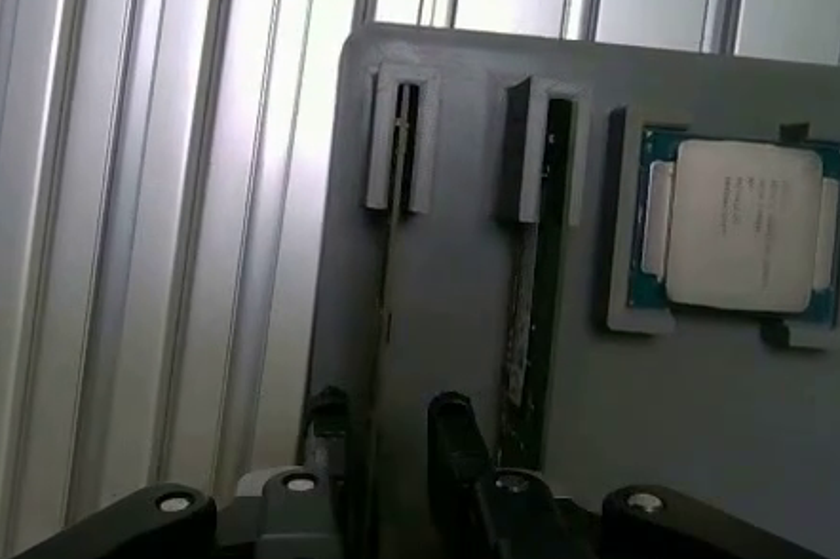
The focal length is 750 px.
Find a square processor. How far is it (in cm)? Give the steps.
Position in the image: (740, 219)
Opposite edges: (731, 311), (746, 141)
Size in pixels = √((746 - 731)² + (311 - 141)²) = 171 px
True size ≈ 4.3 cm
Depth = focal length · true size / size in pixels = 750 · 4.3 / 171 = 18.9 cm
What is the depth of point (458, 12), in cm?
20.5
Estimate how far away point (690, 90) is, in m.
0.200
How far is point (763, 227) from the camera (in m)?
0.186
